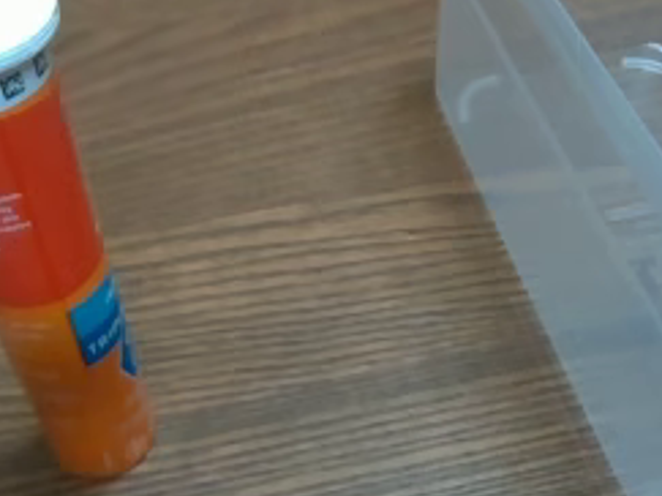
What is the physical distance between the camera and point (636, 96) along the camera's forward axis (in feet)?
1.134

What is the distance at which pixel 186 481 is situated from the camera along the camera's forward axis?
0.777ft

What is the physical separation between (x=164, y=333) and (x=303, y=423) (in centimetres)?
5.2

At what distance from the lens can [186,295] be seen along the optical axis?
27.9 cm

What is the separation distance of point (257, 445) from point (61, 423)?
0.174ft

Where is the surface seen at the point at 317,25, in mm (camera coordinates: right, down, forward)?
(-5, -94, 378)

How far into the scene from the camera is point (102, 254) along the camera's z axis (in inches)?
7.41

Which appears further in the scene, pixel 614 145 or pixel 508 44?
pixel 508 44

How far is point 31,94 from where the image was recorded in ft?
0.487

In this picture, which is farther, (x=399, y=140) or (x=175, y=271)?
(x=399, y=140)

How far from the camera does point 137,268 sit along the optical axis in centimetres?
28.7

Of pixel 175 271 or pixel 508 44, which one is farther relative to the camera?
pixel 175 271

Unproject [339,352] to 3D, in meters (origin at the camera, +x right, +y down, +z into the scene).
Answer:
(0.003, 0.031, 0.264)

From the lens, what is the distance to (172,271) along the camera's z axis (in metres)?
0.286

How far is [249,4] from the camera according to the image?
38.8 centimetres

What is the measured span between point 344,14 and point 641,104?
0.131 m

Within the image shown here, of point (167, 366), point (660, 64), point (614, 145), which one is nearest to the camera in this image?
point (614, 145)

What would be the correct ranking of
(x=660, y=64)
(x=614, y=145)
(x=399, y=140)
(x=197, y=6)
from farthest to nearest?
(x=197, y=6), (x=660, y=64), (x=399, y=140), (x=614, y=145)

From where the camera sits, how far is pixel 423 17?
0.382 meters

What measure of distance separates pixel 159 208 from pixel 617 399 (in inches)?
6.42

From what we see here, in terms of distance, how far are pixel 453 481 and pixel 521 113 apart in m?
0.105

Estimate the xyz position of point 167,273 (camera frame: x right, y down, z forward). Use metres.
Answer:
(-0.051, 0.008, 0.285)

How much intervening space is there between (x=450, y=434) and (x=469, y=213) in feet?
0.287
